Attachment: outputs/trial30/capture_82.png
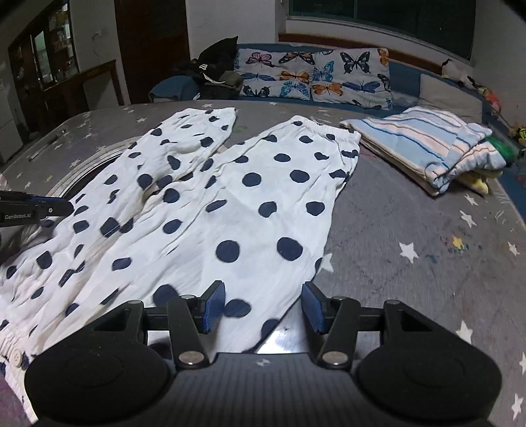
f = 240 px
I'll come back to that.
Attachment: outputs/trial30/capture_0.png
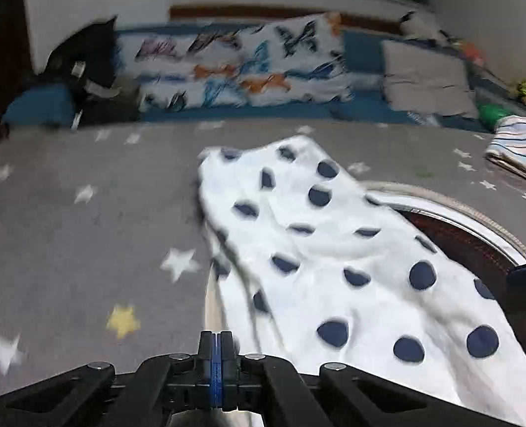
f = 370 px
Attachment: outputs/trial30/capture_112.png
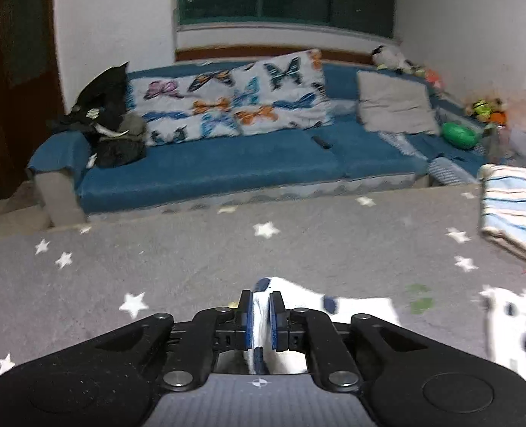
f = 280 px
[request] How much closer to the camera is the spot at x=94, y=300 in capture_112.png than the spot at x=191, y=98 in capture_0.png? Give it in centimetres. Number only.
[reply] 129.6
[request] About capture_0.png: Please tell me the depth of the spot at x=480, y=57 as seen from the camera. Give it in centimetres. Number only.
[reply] 191.2
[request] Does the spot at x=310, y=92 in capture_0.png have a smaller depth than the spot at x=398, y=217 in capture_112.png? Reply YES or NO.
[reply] NO
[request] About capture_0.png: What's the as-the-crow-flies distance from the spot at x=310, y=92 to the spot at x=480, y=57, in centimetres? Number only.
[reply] 128.7
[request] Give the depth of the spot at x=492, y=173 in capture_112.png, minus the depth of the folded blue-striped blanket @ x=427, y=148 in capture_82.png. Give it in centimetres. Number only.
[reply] 10.3
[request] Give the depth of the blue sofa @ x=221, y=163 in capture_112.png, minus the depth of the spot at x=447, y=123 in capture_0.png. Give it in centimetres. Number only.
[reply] -51.8
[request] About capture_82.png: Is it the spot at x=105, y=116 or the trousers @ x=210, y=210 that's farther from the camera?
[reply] spot at x=105, y=116
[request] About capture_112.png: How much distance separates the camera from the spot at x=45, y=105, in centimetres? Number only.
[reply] 132.4
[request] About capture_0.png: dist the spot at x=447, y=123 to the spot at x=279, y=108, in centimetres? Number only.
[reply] 84.6
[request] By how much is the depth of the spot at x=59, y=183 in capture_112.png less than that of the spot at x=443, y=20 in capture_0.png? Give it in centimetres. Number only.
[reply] 139.8
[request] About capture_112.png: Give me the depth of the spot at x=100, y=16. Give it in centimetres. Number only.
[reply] 113.1
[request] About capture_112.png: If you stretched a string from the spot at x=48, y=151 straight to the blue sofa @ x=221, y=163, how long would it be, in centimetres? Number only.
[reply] 71.9
